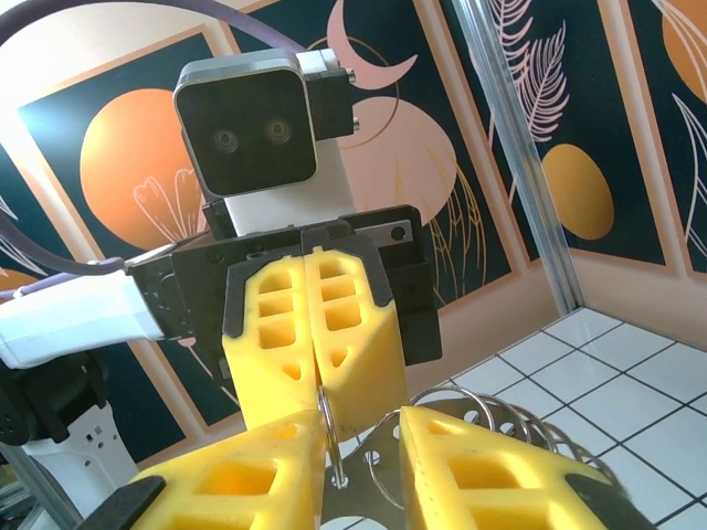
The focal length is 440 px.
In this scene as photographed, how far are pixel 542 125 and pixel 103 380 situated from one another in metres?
0.755

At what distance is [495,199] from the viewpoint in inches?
33.02

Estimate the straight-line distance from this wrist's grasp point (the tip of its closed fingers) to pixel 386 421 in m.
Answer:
0.027

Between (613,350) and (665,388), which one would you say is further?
(613,350)

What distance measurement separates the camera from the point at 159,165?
70.7 cm

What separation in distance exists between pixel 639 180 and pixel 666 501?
0.411 meters

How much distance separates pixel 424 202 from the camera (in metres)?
0.815

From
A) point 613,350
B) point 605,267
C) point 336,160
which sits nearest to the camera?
point 336,160

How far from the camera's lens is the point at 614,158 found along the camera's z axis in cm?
63.9

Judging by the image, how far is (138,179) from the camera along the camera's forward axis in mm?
705

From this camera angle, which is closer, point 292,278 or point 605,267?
point 292,278

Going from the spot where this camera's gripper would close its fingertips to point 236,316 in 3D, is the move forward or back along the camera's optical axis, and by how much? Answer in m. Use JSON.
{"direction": "forward", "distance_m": 0.037}

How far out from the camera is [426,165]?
31.61 inches

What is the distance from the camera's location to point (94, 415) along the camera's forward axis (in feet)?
1.410

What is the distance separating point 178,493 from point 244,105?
118 millimetres

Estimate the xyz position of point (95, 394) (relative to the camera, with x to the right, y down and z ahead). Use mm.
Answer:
(-259, 126, 434)

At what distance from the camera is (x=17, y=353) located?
34.9cm

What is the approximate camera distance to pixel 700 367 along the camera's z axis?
1.925 feet

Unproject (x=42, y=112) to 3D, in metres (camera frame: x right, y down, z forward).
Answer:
(-0.475, -0.241, 0.660)

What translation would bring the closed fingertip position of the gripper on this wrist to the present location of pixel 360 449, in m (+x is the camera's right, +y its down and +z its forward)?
(0.000, 0.012, 0.018)

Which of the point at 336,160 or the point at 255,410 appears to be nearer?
the point at 255,410

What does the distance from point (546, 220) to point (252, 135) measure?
2.643 ft

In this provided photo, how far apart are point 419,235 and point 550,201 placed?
73.9 cm

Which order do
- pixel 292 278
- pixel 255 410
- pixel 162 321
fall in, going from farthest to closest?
1. pixel 162 321
2. pixel 292 278
3. pixel 255 410

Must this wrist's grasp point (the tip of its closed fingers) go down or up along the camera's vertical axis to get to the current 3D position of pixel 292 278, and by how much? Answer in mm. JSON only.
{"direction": "up", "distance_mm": 31}

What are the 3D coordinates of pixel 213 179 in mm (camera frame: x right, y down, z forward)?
(-49, -32, 154)

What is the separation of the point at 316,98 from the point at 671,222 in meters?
0.634
